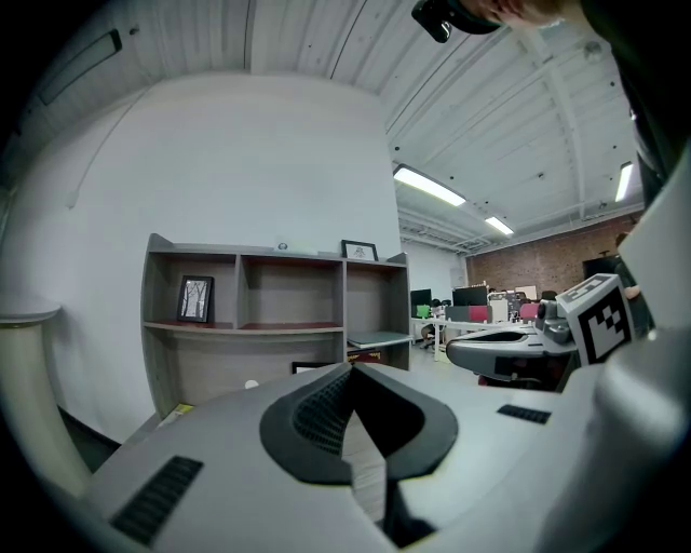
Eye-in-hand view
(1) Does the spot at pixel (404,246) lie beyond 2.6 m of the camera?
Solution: yes
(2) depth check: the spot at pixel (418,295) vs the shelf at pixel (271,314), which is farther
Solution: spot at pixel (418,295)
